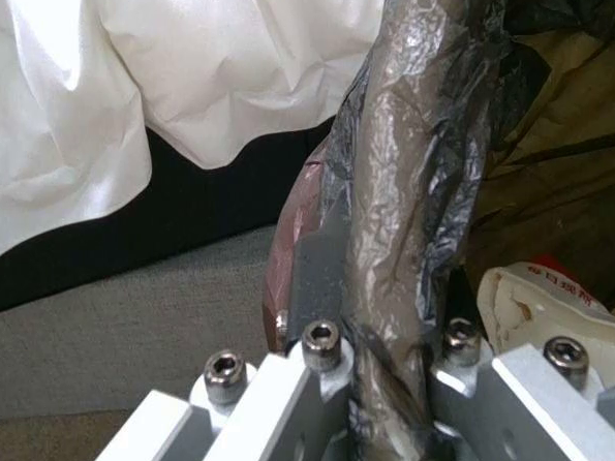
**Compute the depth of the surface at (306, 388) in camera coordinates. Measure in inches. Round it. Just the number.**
4

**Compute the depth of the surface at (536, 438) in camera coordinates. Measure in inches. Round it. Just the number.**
3

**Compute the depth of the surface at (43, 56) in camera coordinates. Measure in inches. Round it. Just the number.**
10

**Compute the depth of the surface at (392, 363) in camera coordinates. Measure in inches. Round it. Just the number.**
4

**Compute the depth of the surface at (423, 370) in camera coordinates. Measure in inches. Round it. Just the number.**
4

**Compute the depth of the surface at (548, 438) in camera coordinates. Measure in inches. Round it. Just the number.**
3

